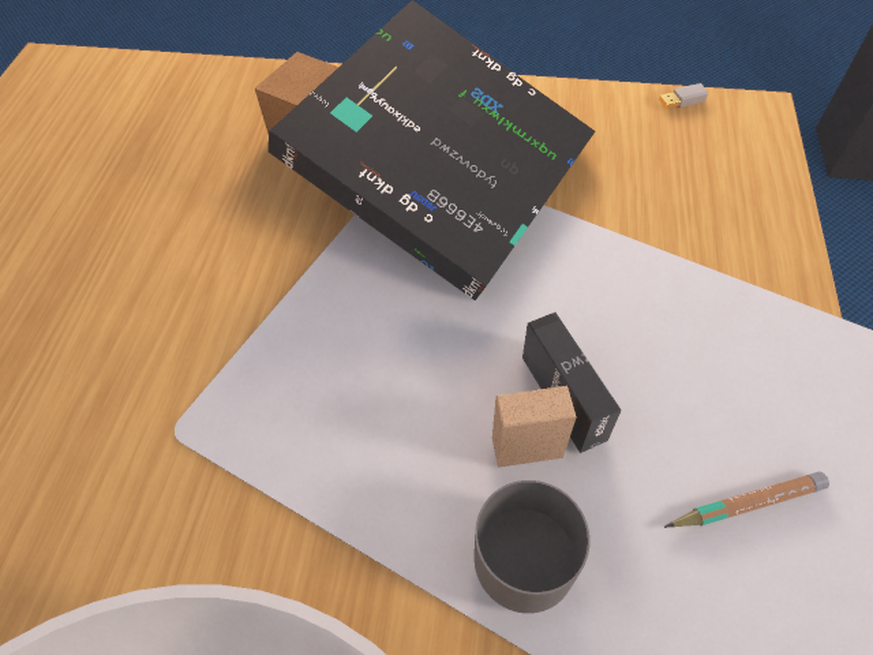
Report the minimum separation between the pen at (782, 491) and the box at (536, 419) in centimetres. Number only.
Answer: 6.2
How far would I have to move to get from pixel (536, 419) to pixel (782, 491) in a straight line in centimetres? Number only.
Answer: 13.9
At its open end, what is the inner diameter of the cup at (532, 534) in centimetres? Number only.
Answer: 5.1
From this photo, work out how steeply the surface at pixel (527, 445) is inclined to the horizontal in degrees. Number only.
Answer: 90
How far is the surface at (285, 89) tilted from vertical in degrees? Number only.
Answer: 90
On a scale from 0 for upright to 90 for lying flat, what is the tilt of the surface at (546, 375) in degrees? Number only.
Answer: 0
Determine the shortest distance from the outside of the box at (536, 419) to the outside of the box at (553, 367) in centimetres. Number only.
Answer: 0.5
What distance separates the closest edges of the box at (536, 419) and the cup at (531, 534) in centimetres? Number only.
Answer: 2.4
